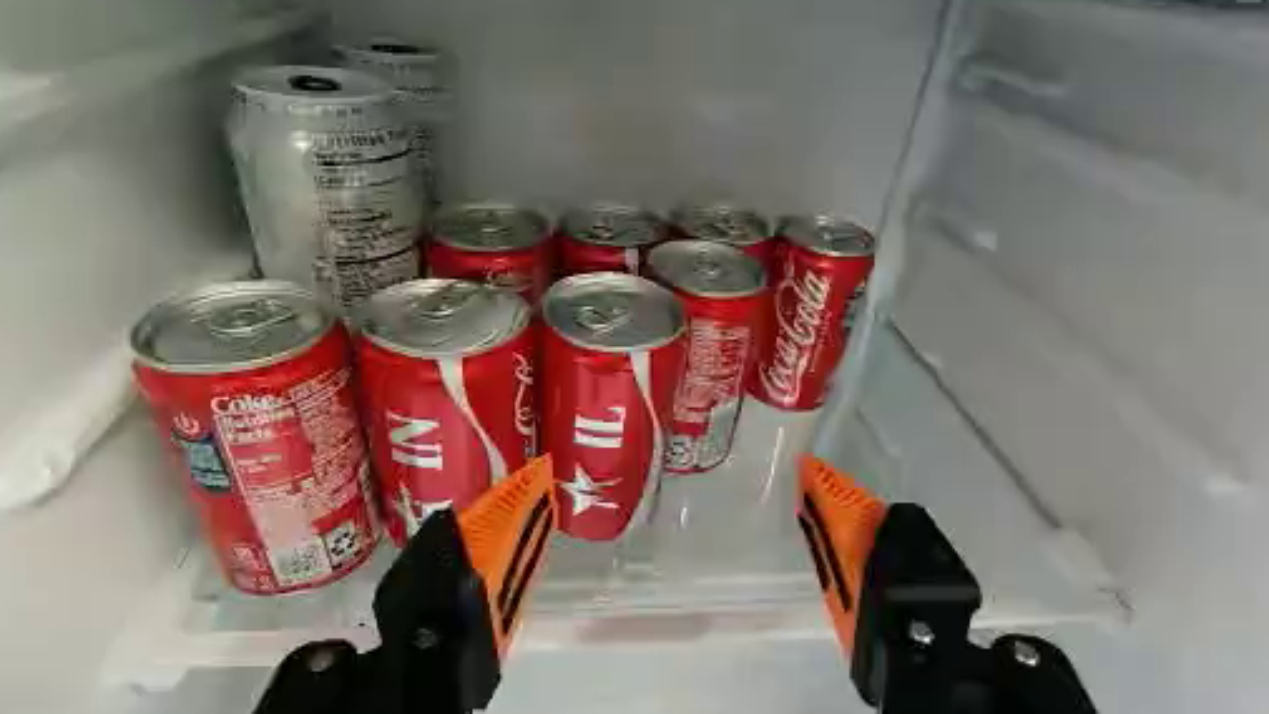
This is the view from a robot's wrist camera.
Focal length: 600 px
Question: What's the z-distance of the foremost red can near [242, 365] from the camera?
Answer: Roughly 16.9 centimeters from the viewpoint.

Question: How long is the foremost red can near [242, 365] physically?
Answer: It comes to about 10.9 centimeters.

